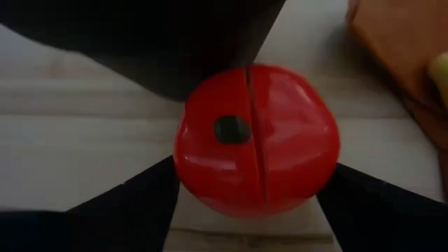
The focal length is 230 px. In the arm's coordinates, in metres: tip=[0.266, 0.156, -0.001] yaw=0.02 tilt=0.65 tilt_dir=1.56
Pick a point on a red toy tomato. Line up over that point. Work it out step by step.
Red toy tomato: at (257, 147)
Where the gripper would land: (246, 167)
Gap right in the image ≈ -0.001 m
Gap up in the image ≈ 0.001 m
Image right, in the arm's axes = (cos(yaw), sin(yaw)) = (cos(0.02), sin(0.02)) = (1.000, 0.020)
Image up, in the arm's axes = (-sin(yaw), cos(yaw)) = (-0.020, 1.000)
Move = gap right × image right + gap up × image up = -0.001 × (1.000, 0.020) + 0.001 × (-0.020, 1.000) = (-0.001, 0.001) m
New position = tip + move = (0.266, 0.156) + (-0.001, 0.001) = (0.265, 0.157) m
Length of the move = √((-0.001)² + 0.001²) = 0.001 m
Lined up already (within 0.02 m)? 0.001 < 0.02, so yes
